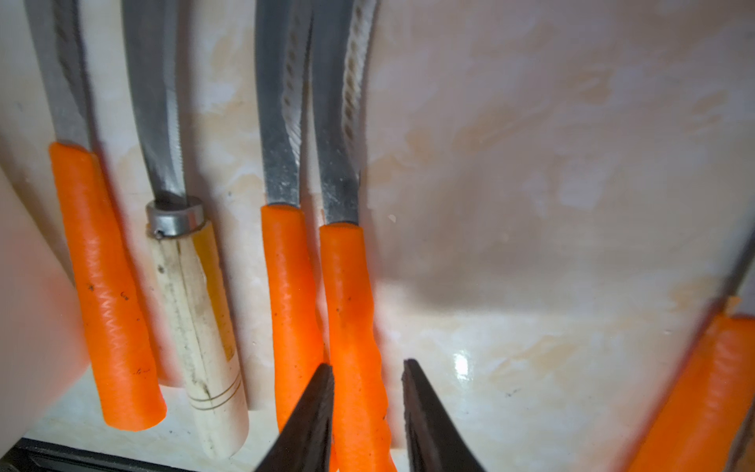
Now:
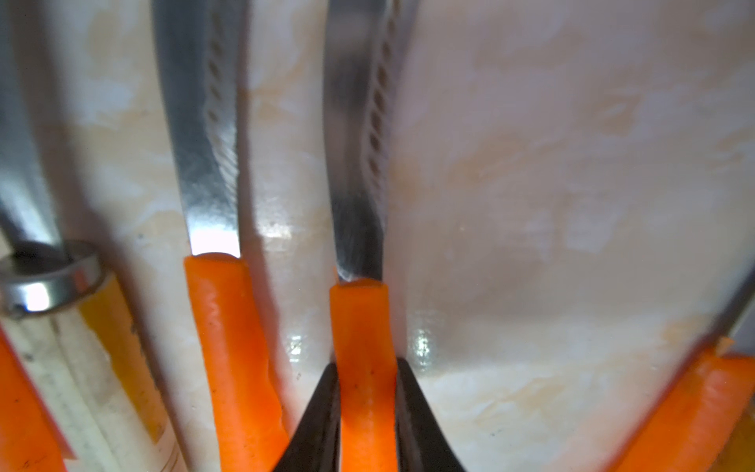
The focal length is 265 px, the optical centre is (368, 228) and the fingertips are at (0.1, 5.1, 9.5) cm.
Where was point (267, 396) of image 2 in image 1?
[312, 324]
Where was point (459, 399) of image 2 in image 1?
[475, 353]
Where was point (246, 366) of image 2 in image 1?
[300, 295]
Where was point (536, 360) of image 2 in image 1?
[544, 316]
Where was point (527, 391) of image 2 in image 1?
[539, 349]
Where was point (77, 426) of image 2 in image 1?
[182, 329]
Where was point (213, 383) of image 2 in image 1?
[275, 308]
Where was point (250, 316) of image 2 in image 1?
[303, 253]
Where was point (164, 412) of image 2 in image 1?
[233, 341]
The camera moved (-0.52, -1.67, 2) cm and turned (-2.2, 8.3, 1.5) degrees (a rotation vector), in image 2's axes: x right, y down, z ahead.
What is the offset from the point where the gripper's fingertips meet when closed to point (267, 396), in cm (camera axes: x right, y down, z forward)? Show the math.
In image 1: (312, 324)
Lens distortion: small
With the camera's turn undone = (312, 324) rotated by (2.2, -8.3, -1.5) degrees = (274, 318)
Shift in y = 318 - 396 = -78 px
Pixels from centre = 318 - 228 = 90 px
Depth = (focal length * move down - pixels from centre * move ahead) / shift = (265 * (-1.67) - 90 * 2) / (-78) = (-442.55 - 180) / (-78) = -622.55 / (-78) = 8.0 cm
Right of the camera ~ -3.1 cm
Down from the camera ~ 4.7 cm
From the fingertips = (right, down, depth) - fingertips = (-3.1, 4.7, 8.0) - (0.1, 5.1, 9.5) = (-3.2, -0.4, -1.5) cm
Between the fingers? maybe
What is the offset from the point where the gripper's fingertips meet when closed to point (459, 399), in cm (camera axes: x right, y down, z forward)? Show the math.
In image 1: (475, 353)
Lens distortion: small
With the camera's turn undone = (475, 353) rotated by (2.2, -8.3, -1.5) degrees = (434, 333)
Shift in y = 333 - 399 = -66 px
Pixels from centre = 333 - 228 = 105 px
Depth = (focal length * move down - pixels from centre * move ahead) / shift = (265 * (-1.67) - 105 * 2) / (-66) = (-442.55 - 210) / (-66) = -652.55 / (-66) = 9.9 cm
Right of the camera ~ 3.4 cm
Down from the camera ~ 6.0 cm
From the fingertips = (right, down, depth) - fingertips = (3.4, 6.0, 9.9) - (0.1, 5.1, 9.5) = (3.3, 0.9, 0.4) cm
Between the fingers? maybe
